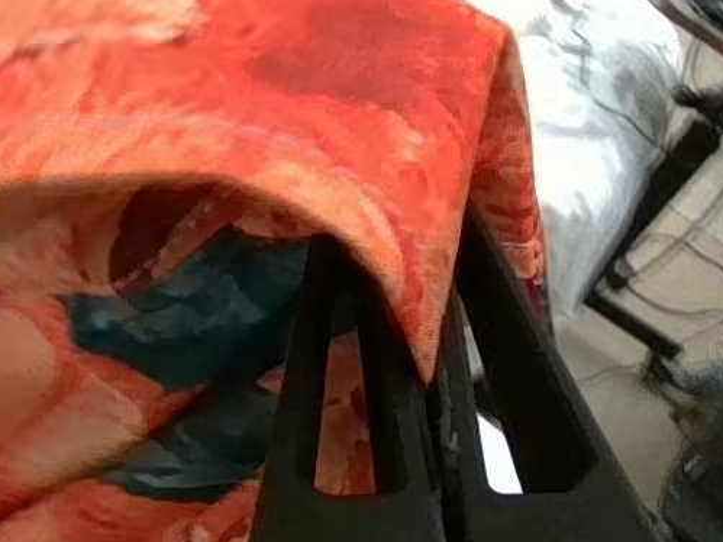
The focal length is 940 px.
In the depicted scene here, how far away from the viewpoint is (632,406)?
1842mm

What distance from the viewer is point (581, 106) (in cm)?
121.2

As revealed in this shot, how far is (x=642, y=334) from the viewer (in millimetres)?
1905

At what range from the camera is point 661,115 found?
4.629ft

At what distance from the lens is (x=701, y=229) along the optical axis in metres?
2.590

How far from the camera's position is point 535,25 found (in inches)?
49.80
